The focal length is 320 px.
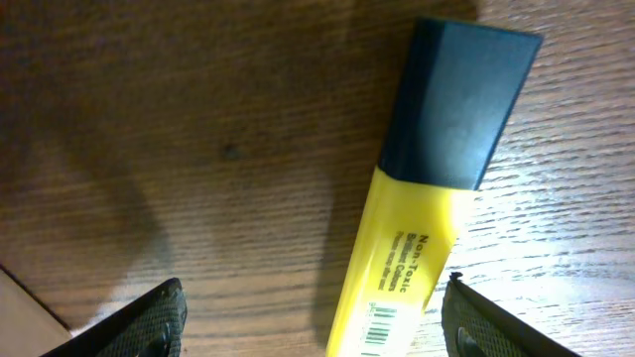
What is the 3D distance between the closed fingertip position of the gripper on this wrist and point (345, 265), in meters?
0.016

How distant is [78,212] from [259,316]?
0.068 m

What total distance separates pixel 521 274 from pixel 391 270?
5.3cm

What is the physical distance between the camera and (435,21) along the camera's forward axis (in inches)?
2.38

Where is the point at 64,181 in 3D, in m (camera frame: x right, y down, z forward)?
(-0.074, 0.001, 0.095)

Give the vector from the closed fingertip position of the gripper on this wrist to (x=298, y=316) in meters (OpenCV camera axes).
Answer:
(-0.006, 0.015, 0.021)

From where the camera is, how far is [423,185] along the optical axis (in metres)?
0.074

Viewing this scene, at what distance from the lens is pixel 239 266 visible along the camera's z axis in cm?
10.7

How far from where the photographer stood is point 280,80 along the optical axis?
8.2cm

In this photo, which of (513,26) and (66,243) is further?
(66,243)

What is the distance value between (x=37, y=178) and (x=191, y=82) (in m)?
0.058

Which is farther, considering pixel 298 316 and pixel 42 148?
pixel 298 316

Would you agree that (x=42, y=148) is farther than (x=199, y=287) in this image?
No

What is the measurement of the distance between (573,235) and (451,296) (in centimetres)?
4.6

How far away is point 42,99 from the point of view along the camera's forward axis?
8.5 centimetres

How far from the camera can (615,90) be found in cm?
8.1

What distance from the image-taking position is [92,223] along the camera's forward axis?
0.101 meters

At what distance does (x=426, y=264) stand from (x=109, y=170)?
93mm

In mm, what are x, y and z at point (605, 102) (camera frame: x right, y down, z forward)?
(75, -19, 83)

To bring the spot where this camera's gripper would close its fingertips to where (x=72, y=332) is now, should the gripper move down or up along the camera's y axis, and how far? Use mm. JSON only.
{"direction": "down", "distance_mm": 24}

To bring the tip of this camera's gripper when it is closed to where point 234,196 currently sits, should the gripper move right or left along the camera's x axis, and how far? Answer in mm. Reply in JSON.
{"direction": "left", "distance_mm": 24}

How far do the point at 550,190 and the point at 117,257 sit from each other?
0.137m

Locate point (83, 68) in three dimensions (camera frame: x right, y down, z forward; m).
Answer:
(-0.059, -0.028, 0.081)

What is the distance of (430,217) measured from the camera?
77 millimetres

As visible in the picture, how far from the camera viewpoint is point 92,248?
0.105 metres
